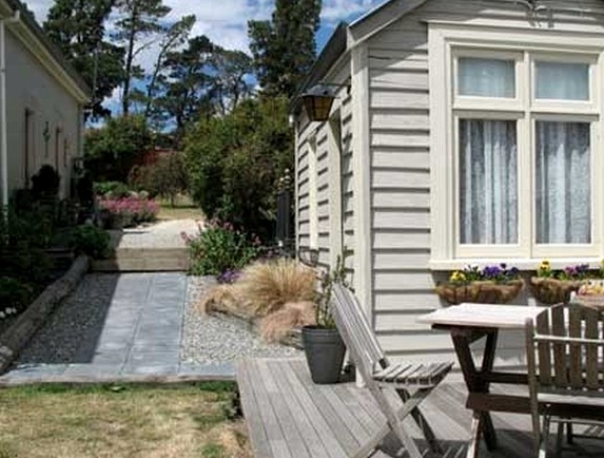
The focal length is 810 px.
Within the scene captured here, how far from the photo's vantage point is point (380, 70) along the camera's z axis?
6260mm

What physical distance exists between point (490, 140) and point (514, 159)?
0.84 ft

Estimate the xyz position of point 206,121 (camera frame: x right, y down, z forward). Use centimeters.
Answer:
(-230, -256, 1936)

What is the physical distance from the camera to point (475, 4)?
6.35 m

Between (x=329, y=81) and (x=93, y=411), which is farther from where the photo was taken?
(x=329, y=81)

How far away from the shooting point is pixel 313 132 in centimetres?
892

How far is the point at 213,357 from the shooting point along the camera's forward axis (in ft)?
24.3

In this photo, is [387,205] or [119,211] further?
[119,211]

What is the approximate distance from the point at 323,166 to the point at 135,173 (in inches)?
812

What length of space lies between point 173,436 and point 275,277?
3.41 meters

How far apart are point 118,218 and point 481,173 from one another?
12286mm

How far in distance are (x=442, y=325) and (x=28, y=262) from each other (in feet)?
20.4

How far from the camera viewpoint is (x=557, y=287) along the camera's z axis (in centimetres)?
618

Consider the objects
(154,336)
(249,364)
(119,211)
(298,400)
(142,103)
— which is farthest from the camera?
(142,103)

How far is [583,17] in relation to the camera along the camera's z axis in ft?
21.3

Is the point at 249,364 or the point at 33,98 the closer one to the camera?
the point at 249,364

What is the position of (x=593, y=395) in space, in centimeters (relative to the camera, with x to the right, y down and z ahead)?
(126, 72, 347)

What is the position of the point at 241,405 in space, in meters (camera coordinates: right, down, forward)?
(-0.40, 1.19, 5.45)

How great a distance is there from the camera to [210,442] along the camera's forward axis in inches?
198

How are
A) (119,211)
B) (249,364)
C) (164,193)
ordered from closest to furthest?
(249,364) → (119,211) → (164,193)

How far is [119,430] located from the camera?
17.4 feet

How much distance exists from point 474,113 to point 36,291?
5543mm

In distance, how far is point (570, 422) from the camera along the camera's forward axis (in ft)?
13.2
